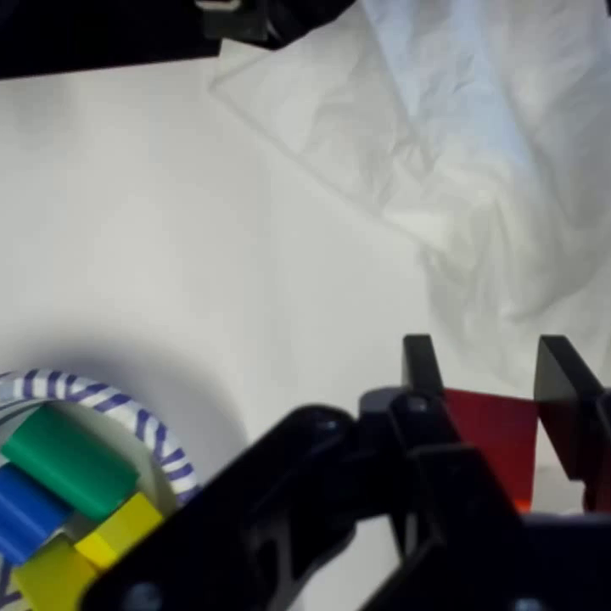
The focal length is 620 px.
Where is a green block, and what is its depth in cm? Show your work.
Position in the image: (50, 448)
Edges: (20, 425), (123, 501)
Size in pixels = √((123 - 20)² + (501 - 425)²) = 128 px
Physical size ≈ 6.0 cm
Distance = focal length · physical size / size in pixels = 620 · 6.0 / 128 = 29.1 cm
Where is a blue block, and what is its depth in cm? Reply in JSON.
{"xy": [13, 514], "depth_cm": 29.5}
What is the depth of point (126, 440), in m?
0.321
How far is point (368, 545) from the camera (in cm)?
33.9
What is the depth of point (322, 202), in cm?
30.0
